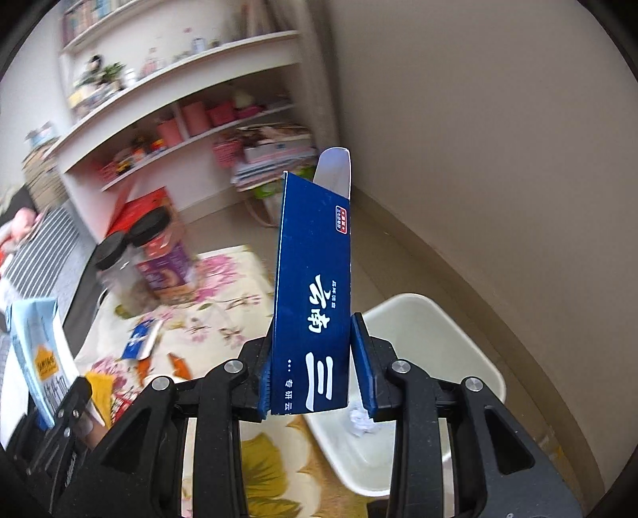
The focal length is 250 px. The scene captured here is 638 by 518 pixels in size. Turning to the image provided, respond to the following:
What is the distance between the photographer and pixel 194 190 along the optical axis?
1.135 meters

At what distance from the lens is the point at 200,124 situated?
0.844 metres

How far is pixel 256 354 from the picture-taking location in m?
0.084

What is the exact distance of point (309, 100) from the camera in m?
0.727

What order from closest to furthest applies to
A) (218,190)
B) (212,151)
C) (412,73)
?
(412,73) < (212,151) < (218,190)

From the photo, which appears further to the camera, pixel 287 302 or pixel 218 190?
pixel 218 190

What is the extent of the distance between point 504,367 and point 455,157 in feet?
1.668

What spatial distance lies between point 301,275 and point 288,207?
2.8 centimetres

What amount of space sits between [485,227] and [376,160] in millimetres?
449

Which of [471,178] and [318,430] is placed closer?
[318,430]

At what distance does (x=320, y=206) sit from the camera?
106 millimetres

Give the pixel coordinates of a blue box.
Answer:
[315, 295]

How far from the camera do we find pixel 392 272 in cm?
73.1

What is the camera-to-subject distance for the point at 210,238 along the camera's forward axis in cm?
106.5

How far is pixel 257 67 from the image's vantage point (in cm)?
59.4

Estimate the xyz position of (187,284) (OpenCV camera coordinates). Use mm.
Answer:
(-234, 44, 389)

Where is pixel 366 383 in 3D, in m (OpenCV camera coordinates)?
(0.016, 0.041, 0.073)

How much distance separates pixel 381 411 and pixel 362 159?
0.897m
